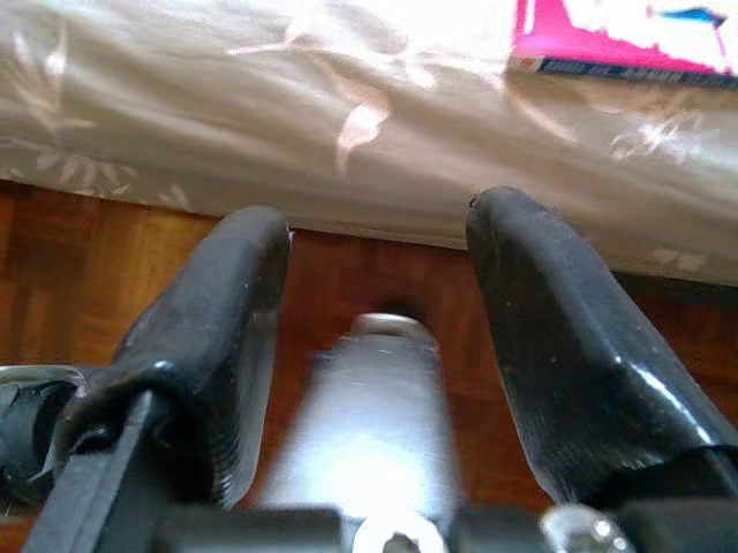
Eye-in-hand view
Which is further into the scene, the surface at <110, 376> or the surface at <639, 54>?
the surface at <639, 54>
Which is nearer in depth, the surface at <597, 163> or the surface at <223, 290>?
the surface at <223, 290>
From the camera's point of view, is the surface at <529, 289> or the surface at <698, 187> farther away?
the surface at <698, 187>
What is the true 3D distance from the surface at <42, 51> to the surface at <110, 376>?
32.7 centimetres
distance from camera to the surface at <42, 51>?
29.1 centimetres
